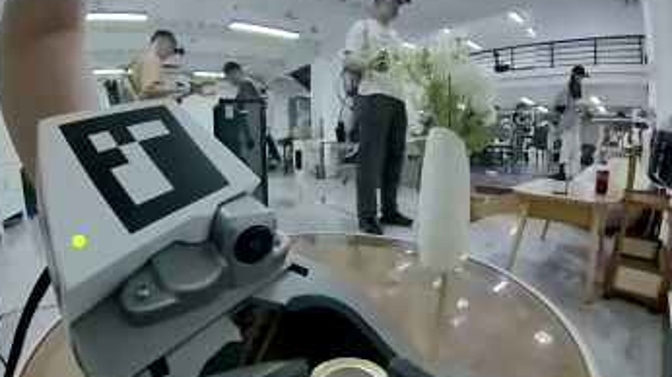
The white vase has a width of 2.8 in.
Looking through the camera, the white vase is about 15.9 in away.
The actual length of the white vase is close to 8.4 in.
